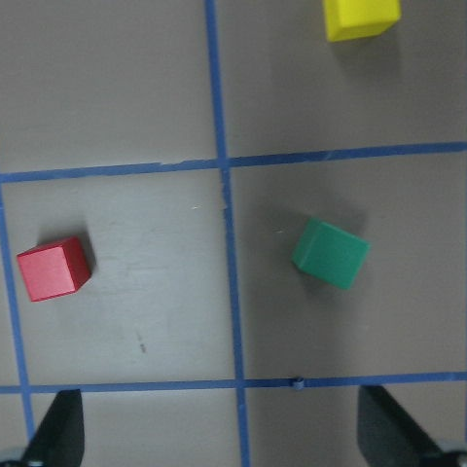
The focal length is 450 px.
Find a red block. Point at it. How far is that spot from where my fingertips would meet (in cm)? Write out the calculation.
Where the fingertips would meet: pixel (216, 397), depth ≈ 16.0 cm
Red block: pixel (54, 268), depth ≈ 42.9 cm
Forward = object depth − fingertip depth = 42.9 − 16.0 = 26.9 cm
Right of the fingertips ≈ -13.3 cm
Down from the fingertips ≈ -2.6 cm
Distance = √(forward² + right² + down²) = √(26.9² + (-13.3)² + (-2.6)²) = 30.1 cm
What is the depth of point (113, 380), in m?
0.498
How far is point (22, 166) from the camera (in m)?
0.467
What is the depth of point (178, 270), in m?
0.473
